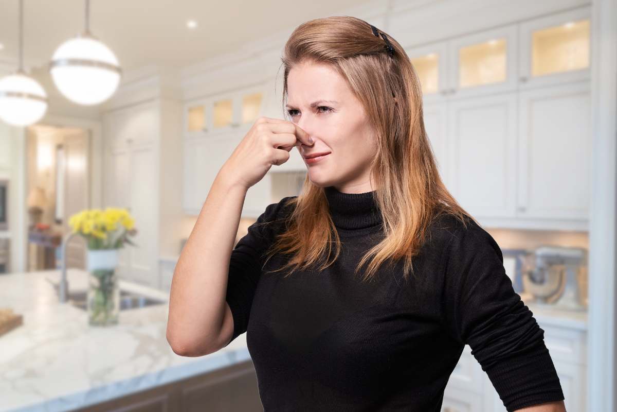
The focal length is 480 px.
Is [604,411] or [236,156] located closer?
[236,156]

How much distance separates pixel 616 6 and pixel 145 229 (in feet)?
14.2

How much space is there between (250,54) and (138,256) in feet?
7.94

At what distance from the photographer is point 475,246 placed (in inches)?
28.1

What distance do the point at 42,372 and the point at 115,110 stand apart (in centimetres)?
449

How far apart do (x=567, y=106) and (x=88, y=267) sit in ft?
7.93

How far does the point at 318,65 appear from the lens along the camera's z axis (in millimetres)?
771

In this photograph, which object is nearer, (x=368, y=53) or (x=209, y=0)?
(x=368, y=53)

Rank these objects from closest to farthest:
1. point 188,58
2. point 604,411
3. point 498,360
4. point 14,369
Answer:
point 498,360, point 14,369, point 604,411, point 188,58

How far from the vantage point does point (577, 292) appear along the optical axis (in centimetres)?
251

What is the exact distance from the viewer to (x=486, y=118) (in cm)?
271

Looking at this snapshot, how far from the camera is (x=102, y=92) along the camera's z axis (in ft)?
6.87

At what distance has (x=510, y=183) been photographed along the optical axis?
261 cm

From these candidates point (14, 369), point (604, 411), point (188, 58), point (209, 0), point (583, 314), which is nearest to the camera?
point (14, 369)

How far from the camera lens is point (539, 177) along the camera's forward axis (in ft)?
8.25

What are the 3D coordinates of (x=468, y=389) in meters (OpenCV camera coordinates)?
(0.85, 0.98, 2.56)

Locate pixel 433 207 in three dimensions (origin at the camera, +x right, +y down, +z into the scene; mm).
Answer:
(209, 2, 799)

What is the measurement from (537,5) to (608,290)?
1492 millimetres

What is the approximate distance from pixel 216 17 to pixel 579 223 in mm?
2621

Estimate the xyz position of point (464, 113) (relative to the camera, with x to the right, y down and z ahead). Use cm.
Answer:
(91, -54, 279)

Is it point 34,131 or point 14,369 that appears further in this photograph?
point 34,131

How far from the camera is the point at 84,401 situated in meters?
1.30

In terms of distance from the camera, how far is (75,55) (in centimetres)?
198
